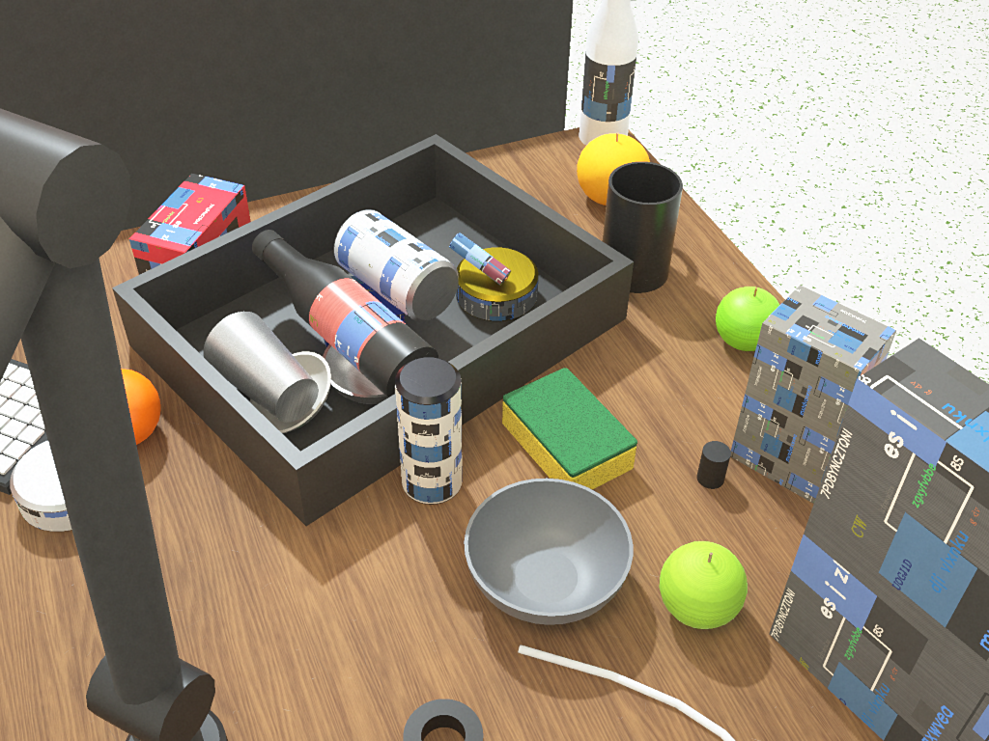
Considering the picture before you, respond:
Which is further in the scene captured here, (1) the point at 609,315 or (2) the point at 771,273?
(2) the point at 771,273

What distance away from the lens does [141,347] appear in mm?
1076

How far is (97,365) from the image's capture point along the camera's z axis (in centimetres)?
52.7

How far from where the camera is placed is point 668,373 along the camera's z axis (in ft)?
3.57

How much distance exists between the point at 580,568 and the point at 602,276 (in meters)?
0.30

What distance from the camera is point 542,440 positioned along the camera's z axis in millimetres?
973

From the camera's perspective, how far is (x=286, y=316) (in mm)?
1134

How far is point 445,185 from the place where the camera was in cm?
125.6

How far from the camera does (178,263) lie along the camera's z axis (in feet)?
3.54

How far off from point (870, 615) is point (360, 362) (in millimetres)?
474

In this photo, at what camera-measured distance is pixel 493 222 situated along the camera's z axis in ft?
4.00

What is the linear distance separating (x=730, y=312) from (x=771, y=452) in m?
0.17

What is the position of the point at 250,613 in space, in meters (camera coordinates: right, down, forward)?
(-0.194, 0.194, 0.888)

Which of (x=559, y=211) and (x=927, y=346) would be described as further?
(x=559, y=211)

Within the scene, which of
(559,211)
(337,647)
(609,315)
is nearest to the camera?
(337,647)

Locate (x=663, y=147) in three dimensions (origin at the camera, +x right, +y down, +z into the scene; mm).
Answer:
(414, -549, 2733)

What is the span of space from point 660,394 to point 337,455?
0.33m
